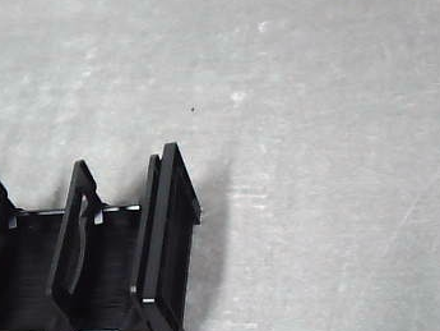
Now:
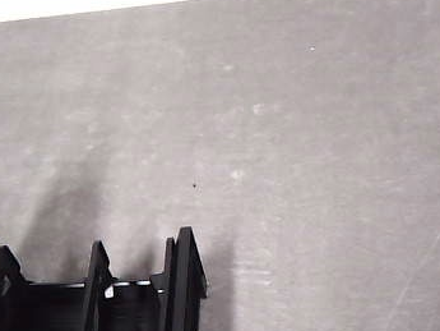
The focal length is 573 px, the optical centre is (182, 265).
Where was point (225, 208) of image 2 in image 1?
[223, 132]
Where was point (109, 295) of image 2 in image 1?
[98, 222]
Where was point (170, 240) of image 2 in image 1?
[154, 157]
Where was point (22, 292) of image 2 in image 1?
[10, 219]
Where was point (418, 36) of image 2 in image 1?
out of view
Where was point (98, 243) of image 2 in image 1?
[81, 162]
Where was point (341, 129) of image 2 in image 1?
[351, 44]
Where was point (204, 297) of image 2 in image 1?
[197, 222]
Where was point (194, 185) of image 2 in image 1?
[192, 109]
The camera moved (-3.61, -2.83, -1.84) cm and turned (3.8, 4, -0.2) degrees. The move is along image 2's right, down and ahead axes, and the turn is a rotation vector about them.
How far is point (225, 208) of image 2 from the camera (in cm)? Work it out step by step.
In image 1: (223, 132)
Lens distortion: small
Corrected for the turn = (223, 132) rotated by (-3.8, -4, 0.2) degrees = (183, 172)
Parallax in x = 183 - 225 = -42 px
Pixels from centre = 183 - 182 = 1 px
Depth = (focal length * move right - pixels from centre * move ahead) / parallax = (573 * (-3.61) - 1 * (-1.84)) / (-42) = (-2068.53 - (-1.84)) / (-42) = -2066.69 / (-42) = 49.2 cm
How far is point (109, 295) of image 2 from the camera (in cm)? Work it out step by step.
In image 1: (98, 222)
Lens distortion: small
Corrected for the turn = (98, 222) rotated by (-3.8, -4, 0.2) degrees = (57, 259)
Parallax in x = 57 - 109 = -52 px
Pixels from centre = 57 - 182 = -125 px
Depth = (focal length * move right - pixels from centre * move ahead) / parallax = (573 * (-3.61) - (-125) * (-1.84)) / (-52) = (-2068.53 - 230) / (-52) = -2298.53 / (-52) = 44.2 cm
